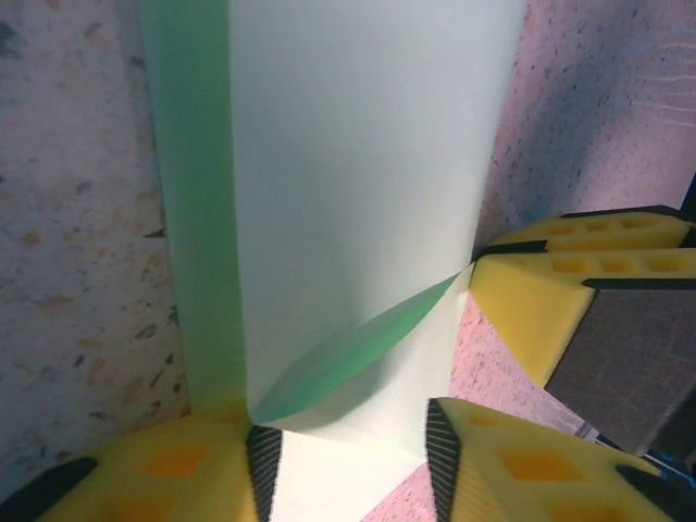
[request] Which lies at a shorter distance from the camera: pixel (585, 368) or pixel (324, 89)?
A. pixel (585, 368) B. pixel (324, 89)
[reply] B
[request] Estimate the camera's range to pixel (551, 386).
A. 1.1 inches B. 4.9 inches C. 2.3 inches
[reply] B
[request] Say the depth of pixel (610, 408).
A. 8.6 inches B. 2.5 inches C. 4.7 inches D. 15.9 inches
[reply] C
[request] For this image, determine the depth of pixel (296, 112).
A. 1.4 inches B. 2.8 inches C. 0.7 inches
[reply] B
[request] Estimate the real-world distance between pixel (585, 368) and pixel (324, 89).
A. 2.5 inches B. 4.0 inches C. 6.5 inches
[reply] B
